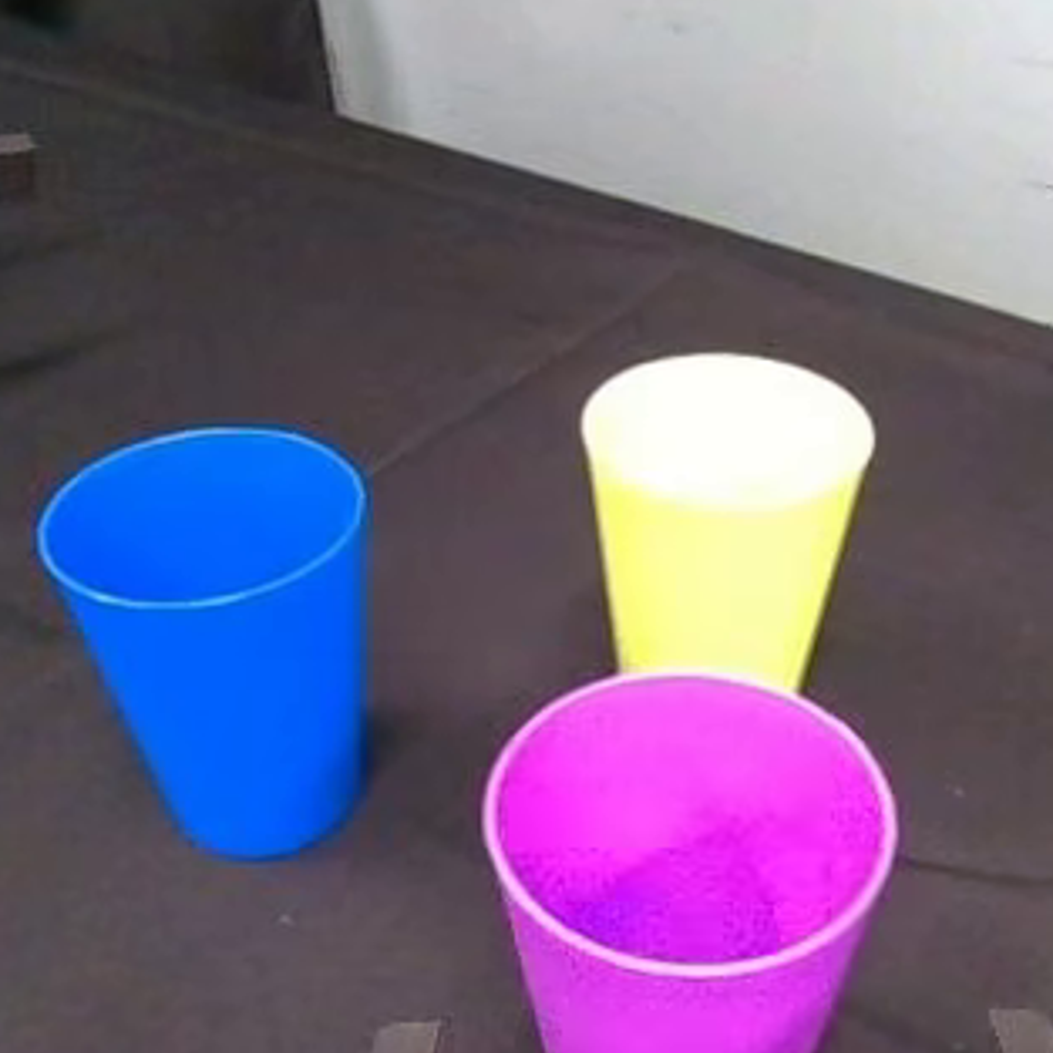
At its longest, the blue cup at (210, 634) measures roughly 9.3 cm.
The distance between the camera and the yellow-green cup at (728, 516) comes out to 27.2 cm.
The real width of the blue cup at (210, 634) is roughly 5.7 cm.
